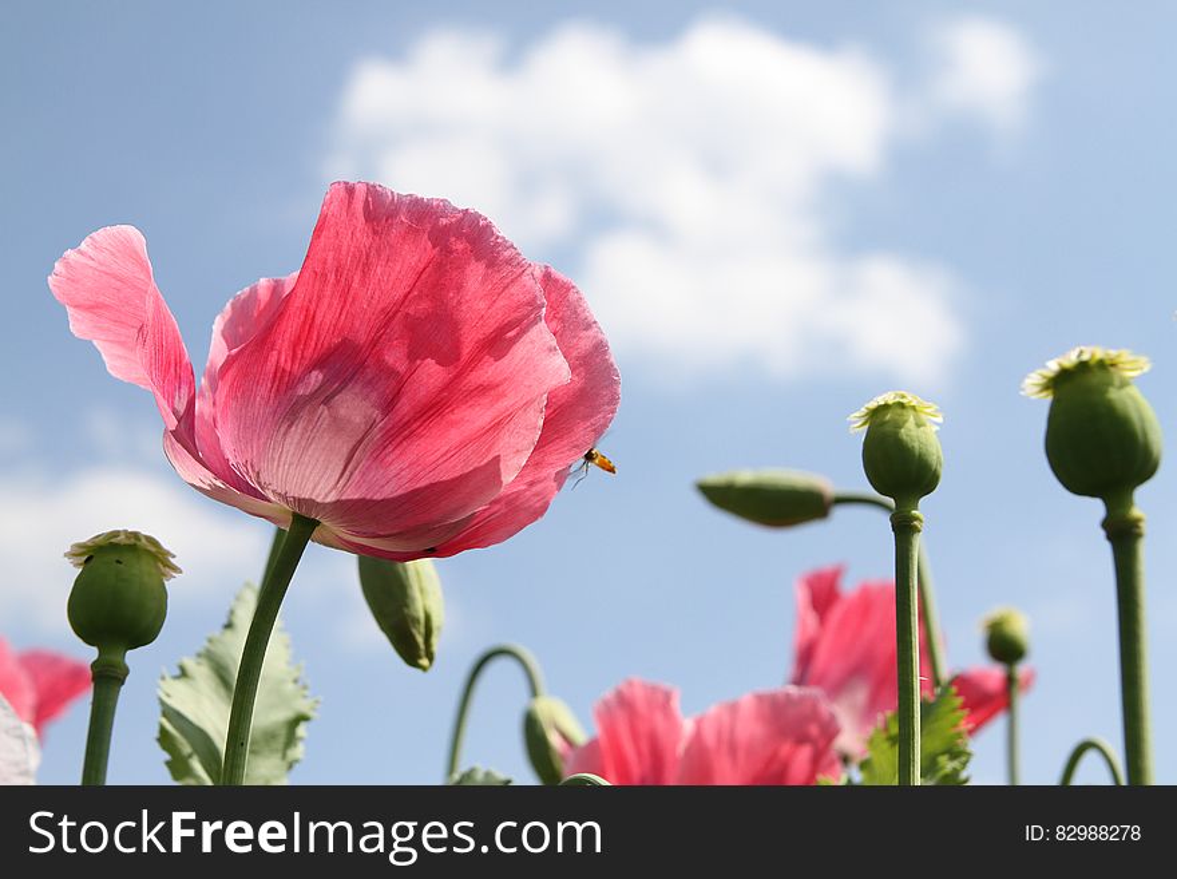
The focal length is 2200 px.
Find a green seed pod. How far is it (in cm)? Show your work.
Position in the image: (1098, 423)
Edge pixels: (1076, 348), (1122, 503)
Size in pixels = sqrt((1122 - 1076)^2 + (503 - 348)^2) = 162 px
Real size: about 3.1 cm
Depth = focal length * real size / size in pixels = 2200 * 3.1 / 162 = 42.1 cm
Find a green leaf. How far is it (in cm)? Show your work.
Position in the image: (213, 701)
Edge pixels: (199, 782), (256, 589)
Size in pixels = sqrt((256 - 199)^2 + (782 - 589)^2) = 201 px
Real size: about 5.0 cm
Depth = focal length * real size / size in pixels = 2200 * 5.0 / 201 = 54.7 cm
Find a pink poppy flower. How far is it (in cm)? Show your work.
Position in the image: (367, 376)
Edge pixels: (74, 332), (615, 408)
Size in pixels = sqrt((615 - 74)^2 + (408 - 332)^2) = 546 px
Real size: about 10.6 cm
Depth = focal length * real size / size in pixels = 2200 * 10.6 / 546 = 42.7 cm
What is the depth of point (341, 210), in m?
0.42
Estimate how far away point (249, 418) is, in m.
0.42
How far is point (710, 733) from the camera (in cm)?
62.6
